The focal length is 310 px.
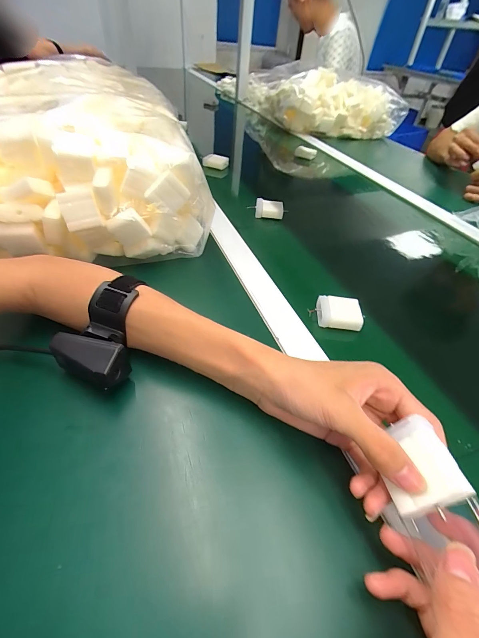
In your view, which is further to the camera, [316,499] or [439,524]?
[316,499]

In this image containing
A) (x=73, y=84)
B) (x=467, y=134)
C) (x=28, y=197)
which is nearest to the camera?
(x=28, y=197)

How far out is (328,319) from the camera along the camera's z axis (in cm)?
35.1

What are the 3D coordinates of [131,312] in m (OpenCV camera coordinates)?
(-0.096, -0.006, 0.274)

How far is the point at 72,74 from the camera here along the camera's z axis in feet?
1.522

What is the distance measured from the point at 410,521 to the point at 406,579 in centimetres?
3.0

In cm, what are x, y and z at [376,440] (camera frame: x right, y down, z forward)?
(8.2, 7.3, 18.3)

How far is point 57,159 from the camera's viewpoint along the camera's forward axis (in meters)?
0.332

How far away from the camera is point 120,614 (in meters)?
0.190

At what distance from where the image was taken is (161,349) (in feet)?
0.939

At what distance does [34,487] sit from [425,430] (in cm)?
27.2

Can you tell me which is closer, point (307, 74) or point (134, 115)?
point (134, 115)

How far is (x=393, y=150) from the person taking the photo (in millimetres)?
1034

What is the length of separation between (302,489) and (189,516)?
8.7 centimetres

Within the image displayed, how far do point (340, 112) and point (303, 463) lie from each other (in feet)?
3.359

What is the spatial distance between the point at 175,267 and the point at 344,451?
0.357m

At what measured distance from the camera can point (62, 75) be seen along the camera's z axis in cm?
45.6

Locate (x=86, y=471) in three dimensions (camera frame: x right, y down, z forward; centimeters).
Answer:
(-11.5, 11.5, 23.1)

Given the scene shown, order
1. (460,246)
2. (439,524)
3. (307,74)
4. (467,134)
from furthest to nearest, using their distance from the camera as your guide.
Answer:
(307,74) > (467,134) > (460,246) > (439,524)

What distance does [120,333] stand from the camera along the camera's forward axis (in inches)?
11.12

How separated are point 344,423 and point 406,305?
0.820 meters

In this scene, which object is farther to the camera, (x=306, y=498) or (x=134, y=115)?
(x=134, y=115)

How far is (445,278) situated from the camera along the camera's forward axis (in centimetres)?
82.5
